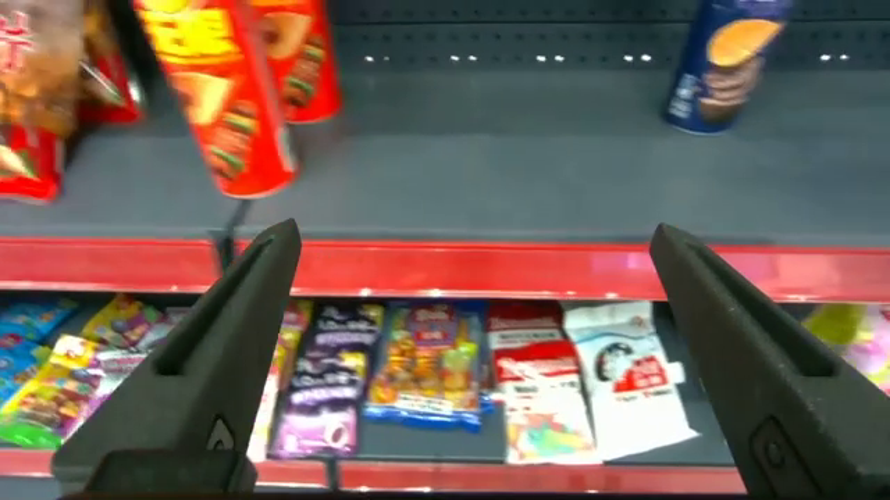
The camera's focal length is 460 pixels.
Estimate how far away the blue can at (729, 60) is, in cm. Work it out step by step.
True size ≈ 6.5 cm
Opposite edges: (687, 40), (758, 75)
Size in the image = √((758 - 687)² + (75 - 40)²) = 79 px
Distance = focal length × true size / size in the image = 460 × 6.5 / 79 = 37.8 cm
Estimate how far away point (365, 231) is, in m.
0.323
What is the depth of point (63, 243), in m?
0.330
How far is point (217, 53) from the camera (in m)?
0.287
